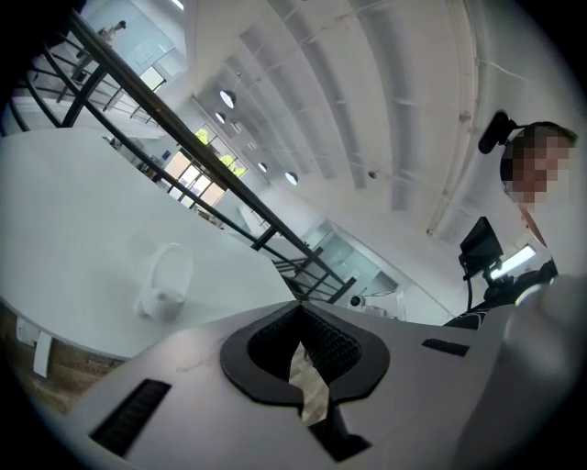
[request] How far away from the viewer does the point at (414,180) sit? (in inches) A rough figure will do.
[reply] 100 inches, roughly.
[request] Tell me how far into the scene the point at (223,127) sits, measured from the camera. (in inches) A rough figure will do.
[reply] 191 inches, roughly.
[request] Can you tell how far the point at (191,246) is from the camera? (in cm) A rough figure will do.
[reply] About 40 centimeters from the camera.
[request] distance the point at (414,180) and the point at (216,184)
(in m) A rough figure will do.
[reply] I'd say 7.47 meters.
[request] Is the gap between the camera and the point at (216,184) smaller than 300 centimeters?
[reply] no
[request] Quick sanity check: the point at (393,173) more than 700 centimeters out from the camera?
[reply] no
